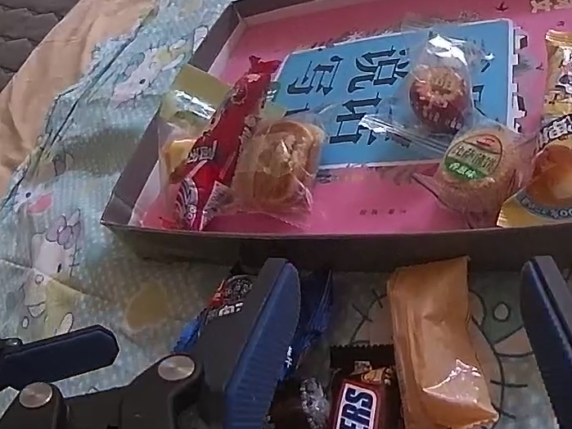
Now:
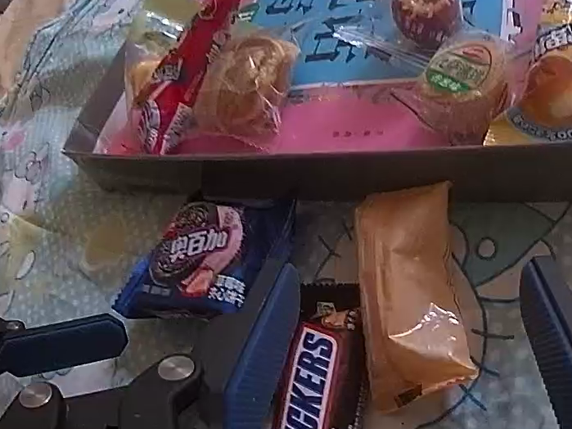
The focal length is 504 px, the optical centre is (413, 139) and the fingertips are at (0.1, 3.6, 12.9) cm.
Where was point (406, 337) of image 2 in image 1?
[437, 389]
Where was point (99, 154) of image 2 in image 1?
[136, 226]
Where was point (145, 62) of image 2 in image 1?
[178, 140]
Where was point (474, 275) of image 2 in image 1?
[491, 334]
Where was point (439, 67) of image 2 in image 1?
[456, 155]
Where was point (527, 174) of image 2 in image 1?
[534, 248]
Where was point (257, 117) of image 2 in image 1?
[291, 197]
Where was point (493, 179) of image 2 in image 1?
[505, 251]
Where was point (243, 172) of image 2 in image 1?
[280, 247]
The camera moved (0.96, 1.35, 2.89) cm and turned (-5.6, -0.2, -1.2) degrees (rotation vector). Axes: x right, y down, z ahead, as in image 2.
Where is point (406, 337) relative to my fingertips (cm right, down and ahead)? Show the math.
Same point in image 1: (437, 389)
Lens distortion: too large to triangulate
Estimated depth ≈ 14.3 cm
Right of the camera ≈ -0.2 cm
Down from the camera ≈ 5.9 cm
Offset = (right, down, depth) - fingertips = (-0.2, 5.9, 14.3) - (0.1, 3.6, 12.9) = (-0.3, 2.3, 1.4) cm
Between the fingers? no
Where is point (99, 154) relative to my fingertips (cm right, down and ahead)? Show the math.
Same point in image 1: (136, 226)
Lens distortion: too large to triangulate
Estimated depth ≈ 22.0 cm
Right of the camera ≈ -15.9 cm
Down from the camera ≈ 0.8 cm
Offset = (right, down, depth) - fingertips = (-15.9, 0.8, 22.0) - (0.1, 3.6, 12.9) = (-16.0, -2.8, 9.1) cm
Between the fingers? no
